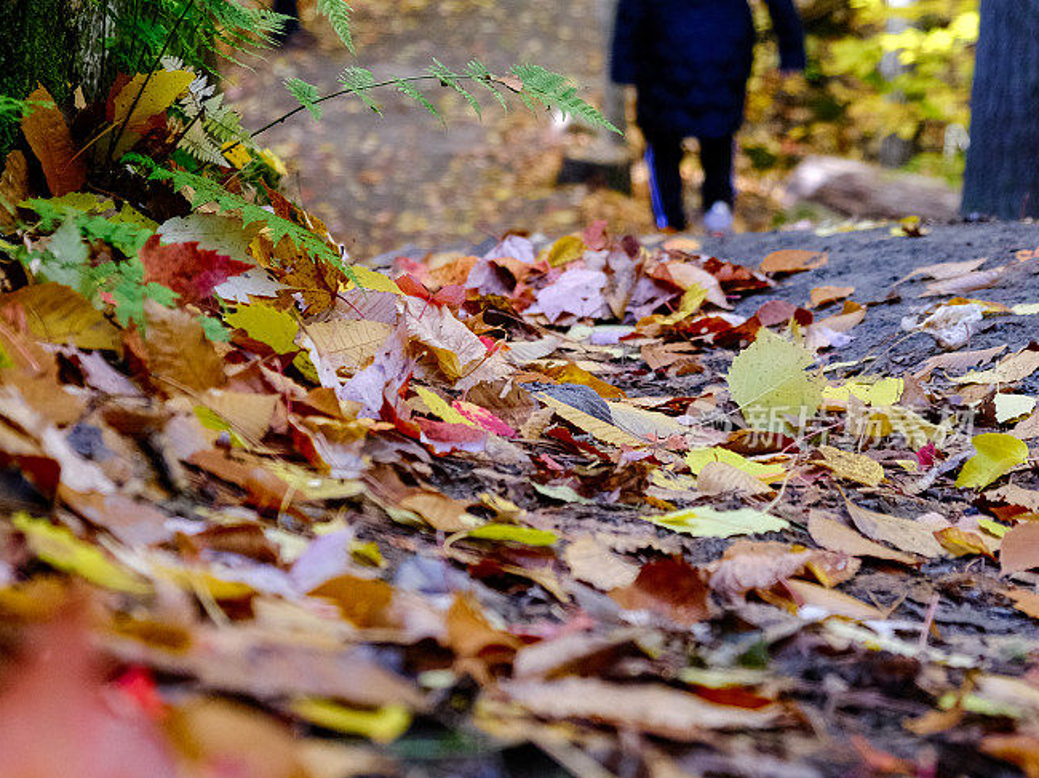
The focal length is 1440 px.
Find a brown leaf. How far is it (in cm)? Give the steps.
Location: (636, 706)
Opposite edges: (502, 687), (777, 722)
Size in the image = sqrt((777 - 502)^2 + (722 - 687)^2) = 277 px
Physical size ≈ 11.7 cm
Distance from the camera = focal length * physical size / size in the image = 1440 * 11.7 / 277 = 60.8 cm
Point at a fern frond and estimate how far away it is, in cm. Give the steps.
Location: (245, 211)
Opposite edges: (130, 154), (357, 275)
Size in the image = sqrt((357 - 130)^2 + (275 - 154)^2) = 257 px
Physical size ≈ 16.9 cm
Distance from the camera = focal length * physical size / size in the image = 1440 * 16.9 / 257 = 94.7 cm
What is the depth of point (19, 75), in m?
0.95
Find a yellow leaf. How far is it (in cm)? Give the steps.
Location: (75, 555)
Opposite edges: (13, 521), (147, 591)
Size in the image = sqrt((147 - 13)^2 + (591 - 521)^2) = 151 px
Physical size ≈ 6.4 cm
Distance from the camera = focal length * physical size / size in the image = 1440 * 6.4 / 151 = 61.0 cm
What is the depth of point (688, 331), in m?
1.37
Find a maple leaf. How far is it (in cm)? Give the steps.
Location: (187, 267)
Opposite edges: (138, 256), (250, 269)
Size in the image = sqrt((250 - 138)^2 + (269 - 256)^2) = 113 px
Physical size ≈ 7.0 cm
Distance from the camera = focal length * physical size / size in the image = 1440 * 7.0 / 113 = 89.2 cm
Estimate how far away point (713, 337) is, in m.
1.34
